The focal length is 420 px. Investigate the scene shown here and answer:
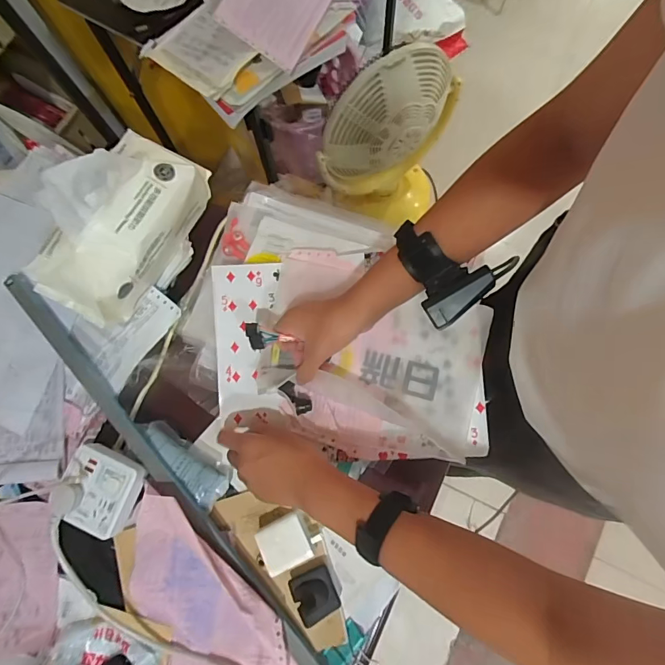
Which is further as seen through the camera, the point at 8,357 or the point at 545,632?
the point at 8,357

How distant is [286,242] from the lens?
0.545 m

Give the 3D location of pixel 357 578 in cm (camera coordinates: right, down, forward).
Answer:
(3.0, 29.2, 50.3)

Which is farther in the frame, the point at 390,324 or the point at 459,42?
the point at 459,42

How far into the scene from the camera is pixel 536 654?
27.5 cm

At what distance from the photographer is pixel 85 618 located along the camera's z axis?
51.4cm

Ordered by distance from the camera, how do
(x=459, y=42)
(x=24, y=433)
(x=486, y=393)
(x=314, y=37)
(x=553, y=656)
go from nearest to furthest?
1. (x=553, y=656)
2. (x=486, y=393)
3. (x=24, y=433)
4. (x=314, y=37)
5. (x=459, y=42)

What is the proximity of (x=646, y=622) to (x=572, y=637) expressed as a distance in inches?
1.72

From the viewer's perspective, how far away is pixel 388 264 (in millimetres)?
397

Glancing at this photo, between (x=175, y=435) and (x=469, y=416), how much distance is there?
1.211 feet

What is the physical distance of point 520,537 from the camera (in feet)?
3.796

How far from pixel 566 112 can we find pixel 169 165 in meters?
0.425

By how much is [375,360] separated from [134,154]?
1.239 feet

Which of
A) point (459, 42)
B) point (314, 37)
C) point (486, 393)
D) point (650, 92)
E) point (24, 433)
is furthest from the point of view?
point (459, 42)

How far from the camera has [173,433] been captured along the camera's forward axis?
21.79 inches

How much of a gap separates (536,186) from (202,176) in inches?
16.05

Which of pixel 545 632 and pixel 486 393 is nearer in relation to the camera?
pixel 545 632

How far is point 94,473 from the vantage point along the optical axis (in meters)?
0.509

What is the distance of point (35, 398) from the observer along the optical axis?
0.573 meters

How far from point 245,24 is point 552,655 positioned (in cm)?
82.2

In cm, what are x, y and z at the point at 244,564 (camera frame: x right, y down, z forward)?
(-10.4, 27.4, 50.1)

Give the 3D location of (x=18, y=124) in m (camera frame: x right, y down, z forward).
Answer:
(-0.633, -0.420, 0.854)

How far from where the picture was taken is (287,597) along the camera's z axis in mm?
497
